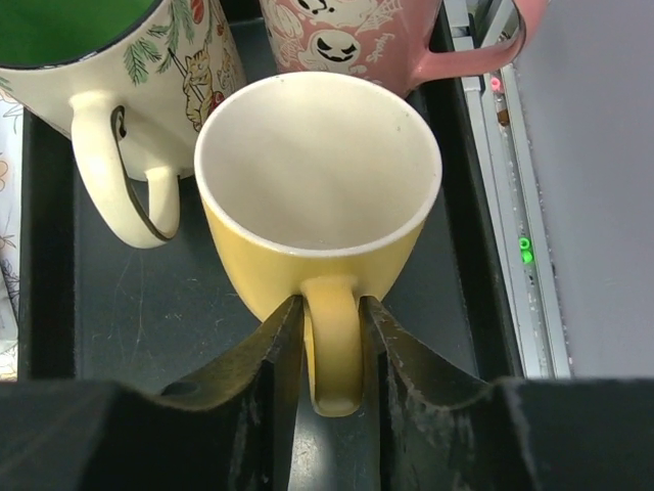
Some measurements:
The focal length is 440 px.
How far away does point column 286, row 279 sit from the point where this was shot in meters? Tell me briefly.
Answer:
Maybe 0.134 metres.
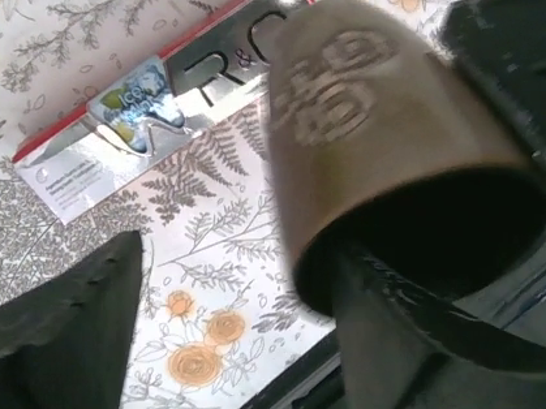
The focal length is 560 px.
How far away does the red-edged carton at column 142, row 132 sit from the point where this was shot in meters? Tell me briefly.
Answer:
Maybe 0.305 metres.
